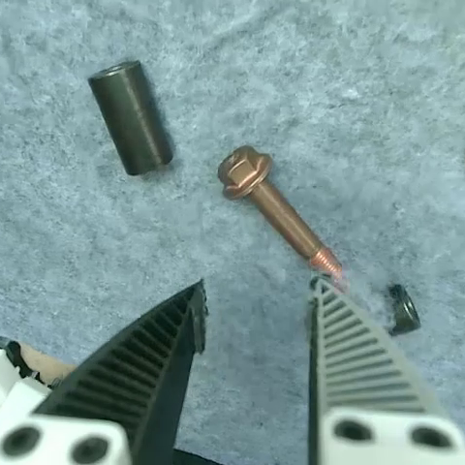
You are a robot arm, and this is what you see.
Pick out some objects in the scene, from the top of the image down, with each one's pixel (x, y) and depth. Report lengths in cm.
1. dark metal cylinder: [122, 93], 13.7 cm
2. copper flange bolt: [244, 172], 14.5 cm
3. small black metal part: [407, 320], 16.4 cm

